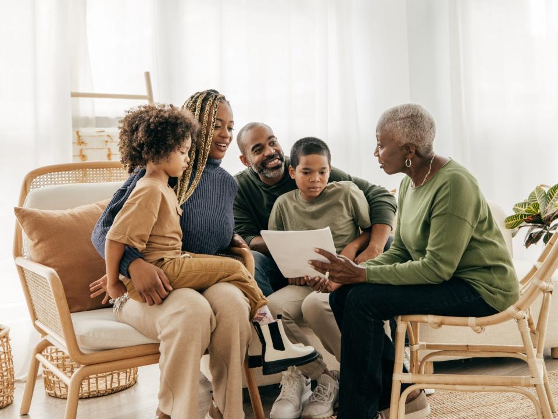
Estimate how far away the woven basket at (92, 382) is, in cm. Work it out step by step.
Endpoints: (42, 353), (137, 378)
Physical size ≈ 37.1 cm
Apparent size = sqrt((137 - 42)^2 + (378 - 353)^2) = 98 px
Focal length ≈ 570 px
Depth = focal length * physical size / apparent size = 570 * 37.1 / 98 = 215.8 cm
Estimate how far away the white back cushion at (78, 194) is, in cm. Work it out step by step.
Endpoints: (24, 201), (118, 188)
Physical size ≈ 33.3 cm
Apparent size = sqrt((118 - 24)^2 + (201 - 188)^2) = 95 px
Depth = focal length * physical size / apparent size = 570 * 33.3 / 95 = 199.8 cm
